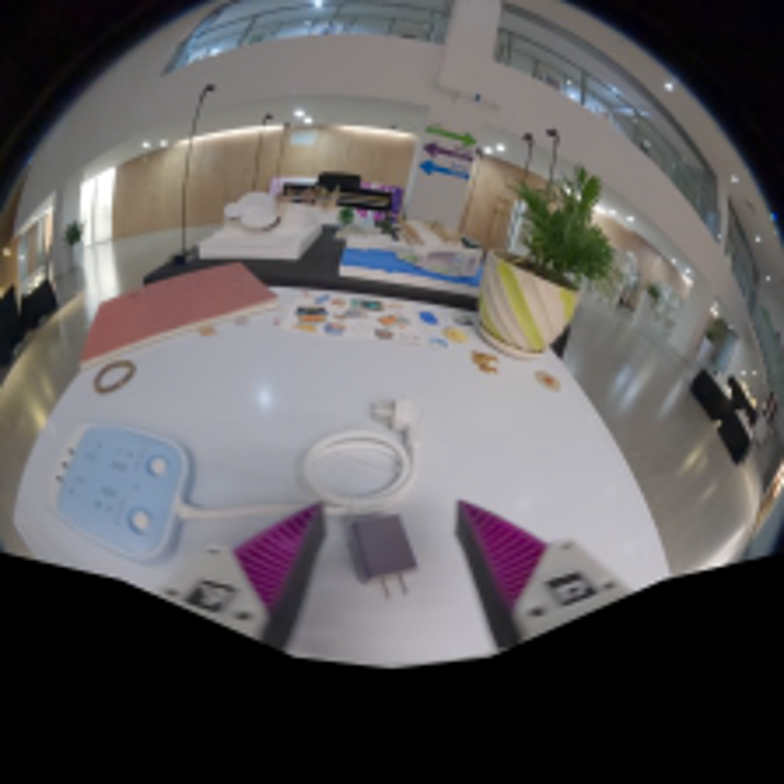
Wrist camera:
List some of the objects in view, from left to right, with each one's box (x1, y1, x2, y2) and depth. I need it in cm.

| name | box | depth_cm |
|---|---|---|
| red notebook | [80, 262, 276, 368] | 43.9 |
| white device | [200, 192, 322, 259] | 77.7 |
| sticker sheet | [280, 290, 476, 354] | 48.8 |
| black chair | [318, 172, 360, 192] | 305.0 |
| potted green plant | [480, 164, 620, 357] | 41.7 |

